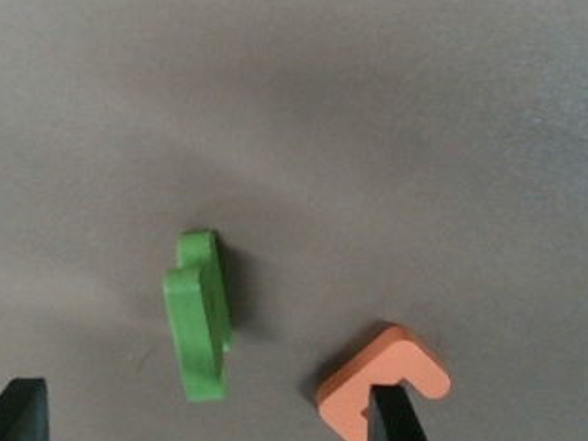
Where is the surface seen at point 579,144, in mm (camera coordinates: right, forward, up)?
(69, 180, 19)

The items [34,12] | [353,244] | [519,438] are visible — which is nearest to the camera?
[34,12]

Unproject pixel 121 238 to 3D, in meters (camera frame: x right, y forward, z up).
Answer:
(-0.043, 0.182, -0.004)

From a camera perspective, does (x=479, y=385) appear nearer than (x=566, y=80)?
No

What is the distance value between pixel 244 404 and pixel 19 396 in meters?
0.071

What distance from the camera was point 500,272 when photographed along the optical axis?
0.191m

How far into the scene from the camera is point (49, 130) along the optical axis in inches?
6.75

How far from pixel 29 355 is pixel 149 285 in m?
0.039

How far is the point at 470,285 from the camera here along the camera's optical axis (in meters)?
0.192

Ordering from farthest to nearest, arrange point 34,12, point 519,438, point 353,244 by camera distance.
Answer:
point 519,438, point 353,244, point 34,12

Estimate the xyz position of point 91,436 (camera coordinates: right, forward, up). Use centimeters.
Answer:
(-5.6, 20.3, -5.9)

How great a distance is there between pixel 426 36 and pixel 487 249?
0.186 ft

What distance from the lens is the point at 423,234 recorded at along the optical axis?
0.186 meters

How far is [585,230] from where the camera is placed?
18.8 centimetres

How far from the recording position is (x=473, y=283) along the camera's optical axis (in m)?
0.192

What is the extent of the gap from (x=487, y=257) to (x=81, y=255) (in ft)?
0.336

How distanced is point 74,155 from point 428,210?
0.088m

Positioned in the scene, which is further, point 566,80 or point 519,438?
point 519,438

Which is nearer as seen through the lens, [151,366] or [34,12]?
[34,12]

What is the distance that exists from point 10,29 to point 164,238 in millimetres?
62

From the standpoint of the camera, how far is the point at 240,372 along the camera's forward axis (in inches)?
7.79

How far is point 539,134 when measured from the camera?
0.178 metres

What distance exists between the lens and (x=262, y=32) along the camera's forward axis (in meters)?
0.166
